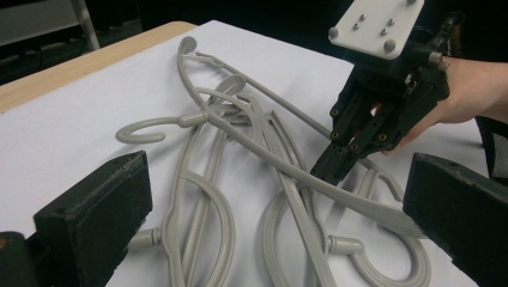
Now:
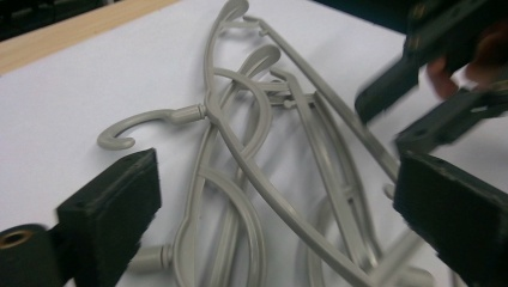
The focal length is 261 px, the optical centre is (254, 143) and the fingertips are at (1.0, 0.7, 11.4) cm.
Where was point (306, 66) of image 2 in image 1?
[267, 90]
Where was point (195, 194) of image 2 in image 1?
[178, 190]
